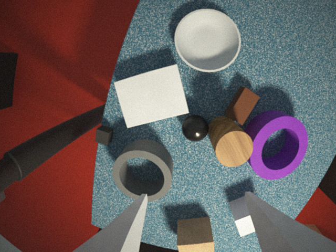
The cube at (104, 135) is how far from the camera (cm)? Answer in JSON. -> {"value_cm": 28.7}
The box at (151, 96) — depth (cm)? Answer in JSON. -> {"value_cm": 25.4}
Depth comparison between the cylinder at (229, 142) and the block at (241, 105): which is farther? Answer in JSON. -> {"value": "block"}
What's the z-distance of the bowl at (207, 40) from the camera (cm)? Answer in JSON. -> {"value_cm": 24.9}
